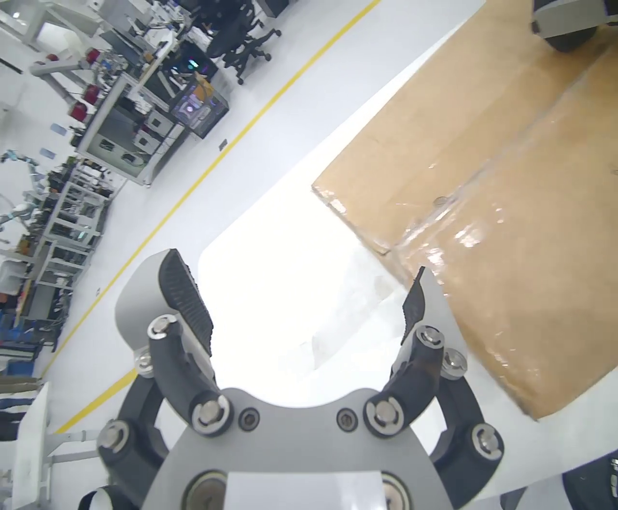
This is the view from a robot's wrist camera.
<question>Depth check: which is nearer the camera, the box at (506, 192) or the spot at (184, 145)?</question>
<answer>That's the box at (506, 192).</answer>
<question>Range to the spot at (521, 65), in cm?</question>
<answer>The camera is 15.1 cm from the spot at (521, 65).</answer>
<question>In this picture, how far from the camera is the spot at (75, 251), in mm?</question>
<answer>Depth: 3590 mm.</answer>
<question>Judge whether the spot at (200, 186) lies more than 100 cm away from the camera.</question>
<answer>yep</answer>
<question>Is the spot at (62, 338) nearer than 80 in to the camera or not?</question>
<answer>nope</answer>
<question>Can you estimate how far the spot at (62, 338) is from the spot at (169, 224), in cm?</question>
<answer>316.1 cm or so.</answer>
